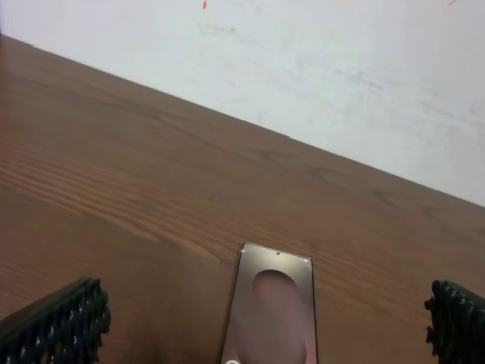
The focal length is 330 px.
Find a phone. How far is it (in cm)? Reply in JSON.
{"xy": [271, 337], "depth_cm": 26.6}
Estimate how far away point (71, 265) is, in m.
0.260
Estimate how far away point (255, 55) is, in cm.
54.8
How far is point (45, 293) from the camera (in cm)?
23.6
